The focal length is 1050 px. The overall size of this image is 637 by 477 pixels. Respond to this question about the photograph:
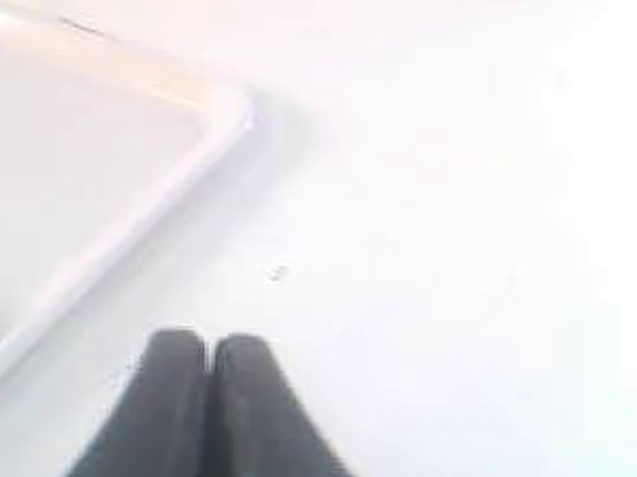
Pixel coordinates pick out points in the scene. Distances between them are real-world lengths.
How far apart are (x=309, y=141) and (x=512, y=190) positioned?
83 millimetres

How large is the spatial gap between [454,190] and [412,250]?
0.121 feet

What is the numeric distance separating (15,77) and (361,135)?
165 mm

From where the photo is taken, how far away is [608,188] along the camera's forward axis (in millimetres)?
405

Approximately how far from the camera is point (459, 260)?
378 millimetres

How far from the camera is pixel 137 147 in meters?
0.430

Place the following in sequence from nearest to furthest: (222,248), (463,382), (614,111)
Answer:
(463,382) < (222,248) < (614,111)

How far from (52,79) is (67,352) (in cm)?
16.8

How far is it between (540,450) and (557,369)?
0.103 feet

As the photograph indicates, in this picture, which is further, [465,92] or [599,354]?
[465,92]

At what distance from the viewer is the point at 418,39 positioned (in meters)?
0.486

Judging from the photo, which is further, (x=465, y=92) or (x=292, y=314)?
(x=465, y=92)

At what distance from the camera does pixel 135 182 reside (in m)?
0.414

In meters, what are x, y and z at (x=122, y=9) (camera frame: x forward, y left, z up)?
(0.515, 0.098, 0.115)

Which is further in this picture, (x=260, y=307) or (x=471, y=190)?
(x=471, y=190)

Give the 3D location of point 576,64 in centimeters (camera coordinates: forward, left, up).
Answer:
(46.6, -11.1, 7.6)

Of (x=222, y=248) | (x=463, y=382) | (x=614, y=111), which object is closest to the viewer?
(x=463, y=382)

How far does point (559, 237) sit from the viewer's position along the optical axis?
38.6 centimetres

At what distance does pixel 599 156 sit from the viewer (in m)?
0.420

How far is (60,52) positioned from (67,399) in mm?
212

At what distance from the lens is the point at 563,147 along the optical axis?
42.4cm

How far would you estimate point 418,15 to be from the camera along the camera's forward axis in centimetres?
50.2

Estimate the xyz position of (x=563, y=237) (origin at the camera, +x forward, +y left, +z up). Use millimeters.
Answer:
(386, -86, 1)
